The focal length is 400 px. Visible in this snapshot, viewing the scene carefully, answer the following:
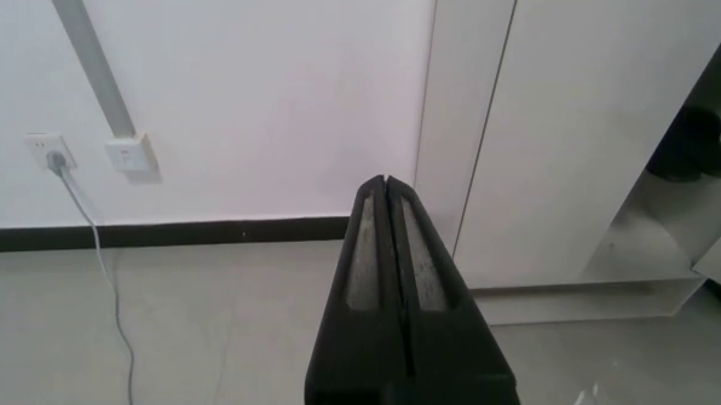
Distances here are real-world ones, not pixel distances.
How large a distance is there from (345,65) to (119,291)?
72.6cm

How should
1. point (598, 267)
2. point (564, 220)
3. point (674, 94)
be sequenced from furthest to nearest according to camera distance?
point (598, 267)
point (564, 220)
point (674, 94)

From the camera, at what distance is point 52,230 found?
0.914 m

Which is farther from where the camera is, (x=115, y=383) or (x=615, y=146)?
(x=115, y=383)

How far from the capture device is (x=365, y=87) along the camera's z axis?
30.96 inches

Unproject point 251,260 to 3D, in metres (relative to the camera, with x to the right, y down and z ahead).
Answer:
(-0.277, 0.145, 0.970)

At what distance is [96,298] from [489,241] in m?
0.869

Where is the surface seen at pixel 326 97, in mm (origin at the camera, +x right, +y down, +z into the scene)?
(-72, -213, 791)

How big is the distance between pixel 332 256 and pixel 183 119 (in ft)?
1.493

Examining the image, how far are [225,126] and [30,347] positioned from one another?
0.619 m

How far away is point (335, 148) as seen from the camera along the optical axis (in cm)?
86.6

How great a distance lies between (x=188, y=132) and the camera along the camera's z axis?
2.639 ft

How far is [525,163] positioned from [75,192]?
0.935 meters

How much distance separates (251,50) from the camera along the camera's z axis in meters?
0.722

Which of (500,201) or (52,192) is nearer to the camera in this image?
(500,201)

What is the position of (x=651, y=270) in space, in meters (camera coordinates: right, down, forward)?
(0.615, 0.144, 0.829)

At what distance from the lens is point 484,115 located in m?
0.523

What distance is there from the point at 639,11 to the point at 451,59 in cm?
21.7

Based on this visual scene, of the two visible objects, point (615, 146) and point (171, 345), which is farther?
point (171, 345)

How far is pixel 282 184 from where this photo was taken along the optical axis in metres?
0.910

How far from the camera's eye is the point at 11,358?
771 mm

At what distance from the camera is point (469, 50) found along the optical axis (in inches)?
18.84

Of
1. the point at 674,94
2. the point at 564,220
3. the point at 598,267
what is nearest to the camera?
the point at 674,94
